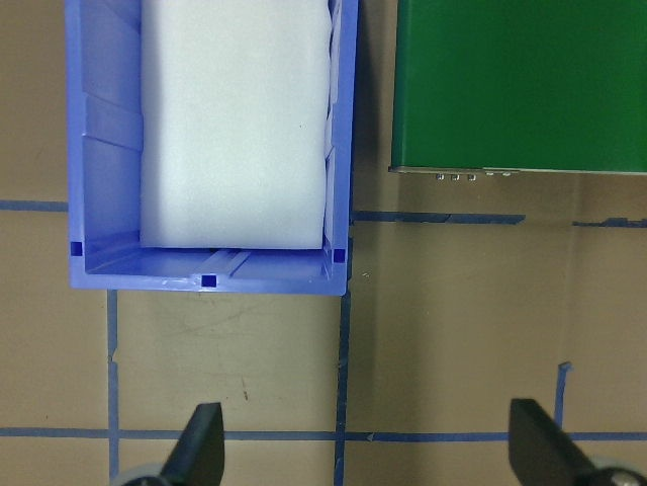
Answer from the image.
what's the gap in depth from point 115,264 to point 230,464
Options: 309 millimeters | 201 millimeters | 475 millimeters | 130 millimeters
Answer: 130 millimeters
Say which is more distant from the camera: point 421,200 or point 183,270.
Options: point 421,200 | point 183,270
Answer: point 421,200
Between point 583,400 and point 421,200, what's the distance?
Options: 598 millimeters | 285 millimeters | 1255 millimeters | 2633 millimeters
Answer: 285 millimeters
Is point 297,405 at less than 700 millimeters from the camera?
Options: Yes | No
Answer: Yes
